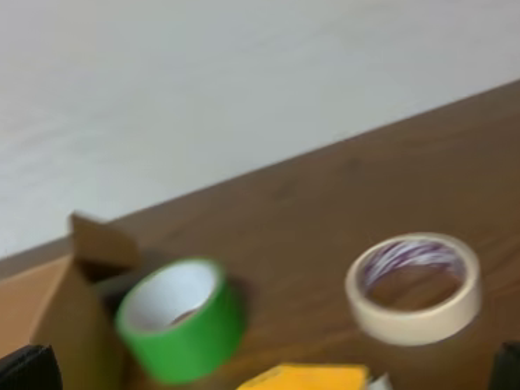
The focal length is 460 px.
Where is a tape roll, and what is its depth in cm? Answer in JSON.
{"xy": [429, 325], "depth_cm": 28.9}
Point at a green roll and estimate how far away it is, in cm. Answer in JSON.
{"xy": [183, 290], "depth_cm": 39.5}
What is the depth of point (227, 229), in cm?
51.2
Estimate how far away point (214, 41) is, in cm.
54.7
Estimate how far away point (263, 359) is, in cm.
33.1
